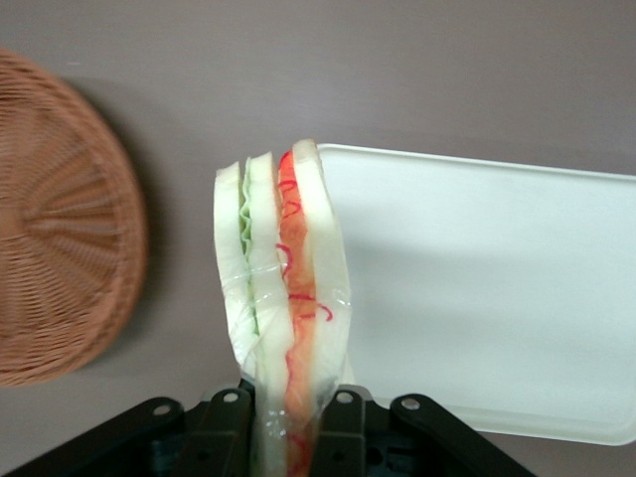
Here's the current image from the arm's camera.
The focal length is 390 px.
What is the direct line distance between the point at <389, 117> and the sandwich @ <283, 299>? [cm]
26.0 cm.
i need the depth for the sandwich @ <283, 299>
[cm]
13.8 cm.
Give me the range from the camera to the point at <338, 326>. [cm]
13.6 cm.
What's the depth of the point at <372, 289> in this frame? [cm]
37.4 cm.
Which is closest to the camera between the point at <389, 117> and the point at <304, 422>?
The point at <304, 422>.
What's the depth of the point at <437, 17> in this frame? [cm]
33.2 cm.
Give the depth of the point at <120, 51> relative to the camera. [cm]
34.5 cm.
What's the distance from my viewpoint to the point at <321, 45>? [cm]
33.9 cm.
